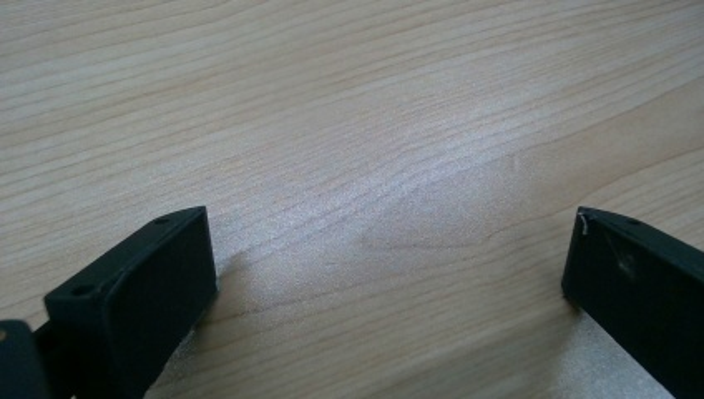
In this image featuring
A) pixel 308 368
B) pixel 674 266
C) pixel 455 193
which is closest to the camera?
pixel 674 266

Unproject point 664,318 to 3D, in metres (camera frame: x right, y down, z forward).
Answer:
(0.055, 0.021, 0.063)

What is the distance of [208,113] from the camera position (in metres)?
0.122

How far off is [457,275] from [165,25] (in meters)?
0.143

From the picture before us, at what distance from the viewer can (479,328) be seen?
93 millimetres

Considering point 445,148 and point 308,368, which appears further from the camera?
point 445,148

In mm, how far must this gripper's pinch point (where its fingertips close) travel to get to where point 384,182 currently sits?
13

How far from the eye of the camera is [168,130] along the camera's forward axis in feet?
0.391

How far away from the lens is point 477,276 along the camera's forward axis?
0.324 feet

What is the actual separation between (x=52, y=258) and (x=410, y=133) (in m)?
0.112

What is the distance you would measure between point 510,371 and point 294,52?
0.408ft

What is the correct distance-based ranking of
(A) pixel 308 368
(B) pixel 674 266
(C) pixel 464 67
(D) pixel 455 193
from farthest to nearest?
(C) pixel 464 67 > (D) pixel 455 193 > (A) pixel 308 368 > (B) pixel 674 266

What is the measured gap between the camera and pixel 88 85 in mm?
128

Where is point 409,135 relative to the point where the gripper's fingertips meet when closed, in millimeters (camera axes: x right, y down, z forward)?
(9, -29, 6)

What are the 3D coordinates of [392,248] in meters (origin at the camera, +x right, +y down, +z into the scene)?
(0.011, 0.014, 0.102)

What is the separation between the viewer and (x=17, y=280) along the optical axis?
0.320ft

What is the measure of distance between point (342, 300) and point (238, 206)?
41 millimetres

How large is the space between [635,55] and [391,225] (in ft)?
0.390

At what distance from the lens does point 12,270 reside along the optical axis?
0.099 meters

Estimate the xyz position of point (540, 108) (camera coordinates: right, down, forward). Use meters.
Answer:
(0.065, -0.032, 0.124)

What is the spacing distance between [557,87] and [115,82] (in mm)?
159

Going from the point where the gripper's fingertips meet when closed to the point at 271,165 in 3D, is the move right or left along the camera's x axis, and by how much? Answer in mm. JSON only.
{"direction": "left", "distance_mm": 35}

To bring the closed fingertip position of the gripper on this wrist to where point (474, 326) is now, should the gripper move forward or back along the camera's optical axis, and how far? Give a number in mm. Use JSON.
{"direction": "back", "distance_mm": 21}

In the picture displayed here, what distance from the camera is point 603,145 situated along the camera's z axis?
4.64 inches

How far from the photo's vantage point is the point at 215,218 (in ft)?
0.347

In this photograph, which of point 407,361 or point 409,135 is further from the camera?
point 409,135
